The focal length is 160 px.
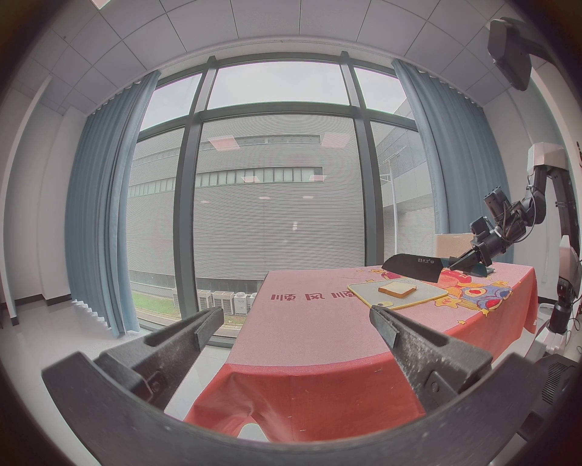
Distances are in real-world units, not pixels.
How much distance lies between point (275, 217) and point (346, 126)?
1.045 metres

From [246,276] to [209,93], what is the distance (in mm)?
1840

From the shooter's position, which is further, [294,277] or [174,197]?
[174,197]

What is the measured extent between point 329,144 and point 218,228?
1.154 metres

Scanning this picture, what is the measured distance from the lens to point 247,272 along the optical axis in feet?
3.954

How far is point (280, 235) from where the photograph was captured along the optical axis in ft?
3.968

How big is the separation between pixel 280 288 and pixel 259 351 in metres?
0.293

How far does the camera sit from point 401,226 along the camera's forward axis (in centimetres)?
118.1

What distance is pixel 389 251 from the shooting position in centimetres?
117.6

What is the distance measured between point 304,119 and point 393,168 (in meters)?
0.887

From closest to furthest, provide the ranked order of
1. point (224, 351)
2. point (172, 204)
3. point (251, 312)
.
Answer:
point (251, 312) → point (224, 351) → point (172, 204)

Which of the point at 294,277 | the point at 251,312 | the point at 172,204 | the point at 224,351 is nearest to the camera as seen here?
the point at 251,312

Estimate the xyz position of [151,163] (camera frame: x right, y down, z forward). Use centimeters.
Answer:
(-133.5, -65.4, 114.7)

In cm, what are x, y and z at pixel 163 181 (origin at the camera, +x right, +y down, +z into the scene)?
(-113.6, -45.2, 115.2)

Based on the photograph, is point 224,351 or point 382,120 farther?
point 382,120

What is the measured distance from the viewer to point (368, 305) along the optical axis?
1.107 feet

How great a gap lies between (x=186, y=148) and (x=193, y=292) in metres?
1.180

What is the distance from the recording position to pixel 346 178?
1.218 m

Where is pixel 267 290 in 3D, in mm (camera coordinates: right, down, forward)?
(-72, 186, 486)

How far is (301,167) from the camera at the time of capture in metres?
1.213

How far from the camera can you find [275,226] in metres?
1.209

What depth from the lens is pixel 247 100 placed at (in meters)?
1.199
